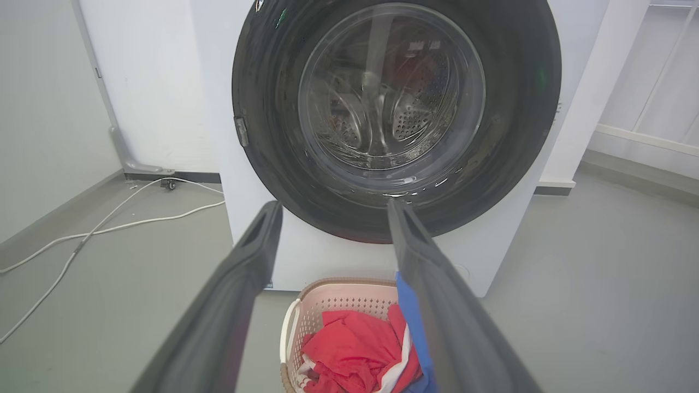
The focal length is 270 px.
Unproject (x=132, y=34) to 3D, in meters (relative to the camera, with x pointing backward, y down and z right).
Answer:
(-0.893, -0.543, -0.746)

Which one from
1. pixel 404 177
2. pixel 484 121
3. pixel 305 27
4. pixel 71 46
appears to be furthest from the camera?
pixel 71 46

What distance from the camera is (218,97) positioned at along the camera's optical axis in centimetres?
42.7

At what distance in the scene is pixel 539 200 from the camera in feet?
3.789

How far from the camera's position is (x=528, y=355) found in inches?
22.48

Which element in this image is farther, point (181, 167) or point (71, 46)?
point (181, 167)

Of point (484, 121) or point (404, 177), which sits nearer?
point (484, 121)

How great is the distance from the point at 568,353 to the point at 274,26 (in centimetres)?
87.4

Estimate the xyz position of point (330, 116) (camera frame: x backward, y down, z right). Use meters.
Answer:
(-0.485, -0.132, -0.031)

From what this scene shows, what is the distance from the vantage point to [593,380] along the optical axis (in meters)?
0.526

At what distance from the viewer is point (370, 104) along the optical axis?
0.480 meters

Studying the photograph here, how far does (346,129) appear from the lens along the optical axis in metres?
0.502

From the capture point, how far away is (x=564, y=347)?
0.591 m

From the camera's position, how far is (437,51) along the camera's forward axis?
1.344 ft

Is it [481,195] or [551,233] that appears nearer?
[481,195]

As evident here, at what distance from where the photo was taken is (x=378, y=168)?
0.537m

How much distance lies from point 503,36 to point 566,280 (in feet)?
2.513

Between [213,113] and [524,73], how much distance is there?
482 millimetres

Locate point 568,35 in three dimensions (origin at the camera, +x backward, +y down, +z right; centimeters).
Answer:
(-37.7, -22.9, 32.9)

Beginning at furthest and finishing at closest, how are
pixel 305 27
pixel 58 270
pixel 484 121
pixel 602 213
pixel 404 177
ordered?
pixel 602 213 → pixel 58 270 → pixel 404 177 → pixel 484 121 → pixel 305 27

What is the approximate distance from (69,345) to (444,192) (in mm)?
858

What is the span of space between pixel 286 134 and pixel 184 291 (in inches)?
21.27

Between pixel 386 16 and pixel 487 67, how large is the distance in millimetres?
165
